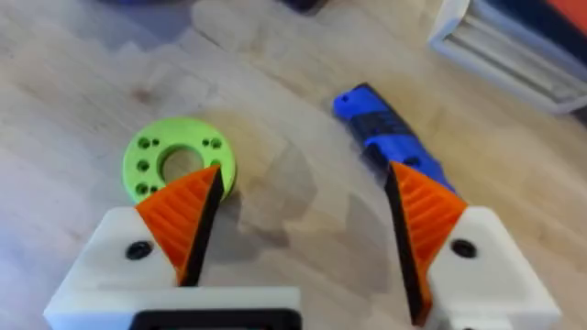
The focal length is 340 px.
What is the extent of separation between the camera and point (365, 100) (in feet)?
1.02

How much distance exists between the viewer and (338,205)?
0.32 m

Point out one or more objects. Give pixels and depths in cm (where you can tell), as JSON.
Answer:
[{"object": "green ring", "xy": [179, 165]}, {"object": "blue screwdriver", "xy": [390, 137], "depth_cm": 30.5}]

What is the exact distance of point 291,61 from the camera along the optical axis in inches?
13.46

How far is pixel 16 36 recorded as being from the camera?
29.0 centimetres

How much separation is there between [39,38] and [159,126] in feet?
0.45

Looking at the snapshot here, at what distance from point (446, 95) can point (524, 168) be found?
119 millimetres

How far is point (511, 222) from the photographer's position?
35.4 centimetres

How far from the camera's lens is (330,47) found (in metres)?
0.36

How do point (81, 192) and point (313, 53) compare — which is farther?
point (313, 53)

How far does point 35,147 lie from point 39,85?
0.178ft

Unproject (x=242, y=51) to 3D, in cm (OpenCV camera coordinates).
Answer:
(-5.4, -10.7, 33.3)

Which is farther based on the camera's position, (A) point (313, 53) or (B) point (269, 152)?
(A) point (313, 53)

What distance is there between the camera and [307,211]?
310mm

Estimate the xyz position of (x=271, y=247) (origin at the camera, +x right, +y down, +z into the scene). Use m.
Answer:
(-0.023, 0.078, 0.297)

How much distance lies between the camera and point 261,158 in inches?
12.30

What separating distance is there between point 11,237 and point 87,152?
8.3cm
